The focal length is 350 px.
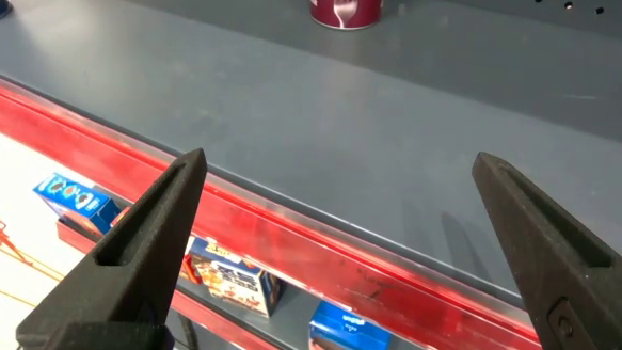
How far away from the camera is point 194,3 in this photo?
0.323m

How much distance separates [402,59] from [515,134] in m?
0.100

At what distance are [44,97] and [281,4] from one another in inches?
7.98

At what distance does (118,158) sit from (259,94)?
0.098m

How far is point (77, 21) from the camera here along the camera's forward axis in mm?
304

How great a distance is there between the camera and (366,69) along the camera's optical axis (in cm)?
25.8

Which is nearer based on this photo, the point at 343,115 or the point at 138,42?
the point at 343,115

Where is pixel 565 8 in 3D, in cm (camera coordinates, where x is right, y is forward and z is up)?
(24.3, 32.4, 15.9)

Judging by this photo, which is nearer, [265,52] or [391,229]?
[391,229]

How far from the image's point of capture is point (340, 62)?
0.264m

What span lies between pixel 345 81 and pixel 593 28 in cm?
25.4

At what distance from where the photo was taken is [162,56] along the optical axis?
10.63 inches

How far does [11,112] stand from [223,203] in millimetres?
179

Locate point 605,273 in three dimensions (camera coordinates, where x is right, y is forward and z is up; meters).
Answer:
(0.062, 0.072, -0.021)

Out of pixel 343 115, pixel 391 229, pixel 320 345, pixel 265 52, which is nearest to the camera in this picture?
pixel 391 229

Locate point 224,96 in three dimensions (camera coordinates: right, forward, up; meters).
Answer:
(-0.059, 0.240, 0.054)

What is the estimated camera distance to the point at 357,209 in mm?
181

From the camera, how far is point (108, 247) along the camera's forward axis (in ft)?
0.262

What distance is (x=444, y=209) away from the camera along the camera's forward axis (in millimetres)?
181

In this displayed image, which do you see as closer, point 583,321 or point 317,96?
point 583,321

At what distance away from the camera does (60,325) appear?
0.206ft

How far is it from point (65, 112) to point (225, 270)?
0.267 meters

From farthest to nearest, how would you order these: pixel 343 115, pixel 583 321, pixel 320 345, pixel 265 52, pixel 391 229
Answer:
pixel 320 345
pixel 265 52
pixel 343 115
pixel 391 229
pixel 583 321
